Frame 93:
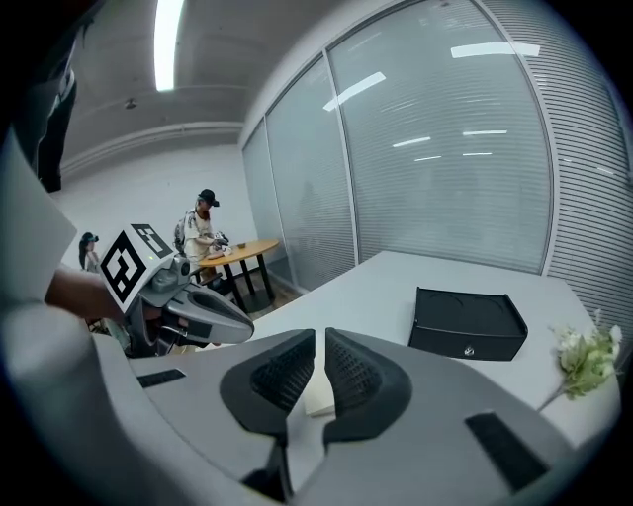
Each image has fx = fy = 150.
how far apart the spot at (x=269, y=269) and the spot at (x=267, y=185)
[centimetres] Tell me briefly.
approx 154.8 centimeters

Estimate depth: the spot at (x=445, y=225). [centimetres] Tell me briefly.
63.7 centimeters, roughly.

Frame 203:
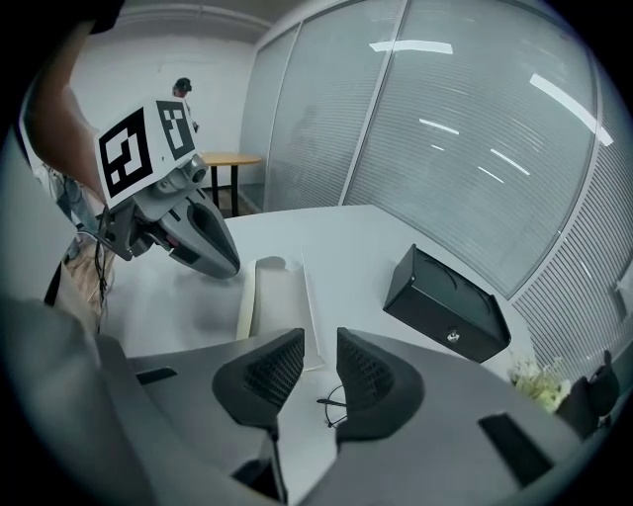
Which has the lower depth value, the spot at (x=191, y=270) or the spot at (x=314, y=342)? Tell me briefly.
The spot at (x=314, y=342) is closer to the camera.

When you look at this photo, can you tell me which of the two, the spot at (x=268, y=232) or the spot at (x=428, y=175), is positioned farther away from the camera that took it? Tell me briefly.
That would be the spot at (x=428, y=175).

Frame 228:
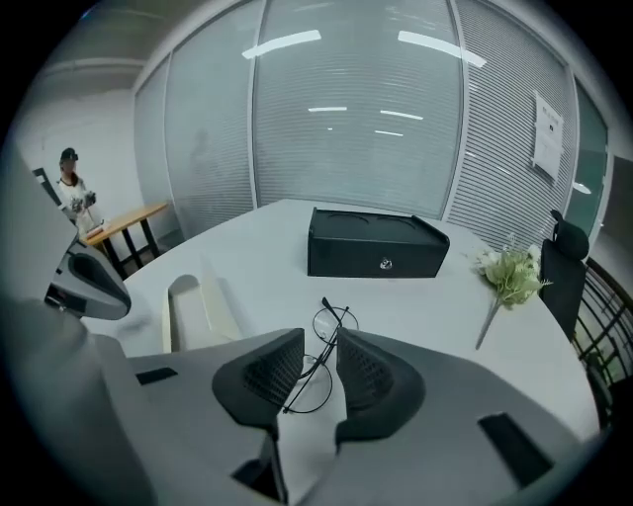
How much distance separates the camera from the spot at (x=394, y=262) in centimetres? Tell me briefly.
Maybe 23.7 centimeters.

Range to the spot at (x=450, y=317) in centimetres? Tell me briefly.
Looks like 17.9 centimeters.

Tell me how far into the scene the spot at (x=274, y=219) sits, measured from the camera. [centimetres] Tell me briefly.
The camera is 50.6 centimeters from the spot at (x=274, y=219).

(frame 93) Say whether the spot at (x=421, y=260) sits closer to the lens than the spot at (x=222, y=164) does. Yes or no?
Yes

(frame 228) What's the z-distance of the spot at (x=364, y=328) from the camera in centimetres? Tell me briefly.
17.4 centimeters or so.

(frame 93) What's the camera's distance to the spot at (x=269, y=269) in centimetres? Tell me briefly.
It's about 281.1 centimeters away.

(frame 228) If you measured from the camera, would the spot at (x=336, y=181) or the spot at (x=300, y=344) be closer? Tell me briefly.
Closer: the spot at (x=300, y=344)

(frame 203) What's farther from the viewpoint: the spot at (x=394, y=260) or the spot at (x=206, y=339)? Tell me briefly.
I think the spot at (x=394, y=260).

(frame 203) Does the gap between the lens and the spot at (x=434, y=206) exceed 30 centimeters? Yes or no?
Yes

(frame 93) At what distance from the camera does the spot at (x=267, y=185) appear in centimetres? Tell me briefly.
Maybe 193.3 centimeters.

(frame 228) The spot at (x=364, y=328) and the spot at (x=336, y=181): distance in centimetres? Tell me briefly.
The distance is about 76.4 centimeters.

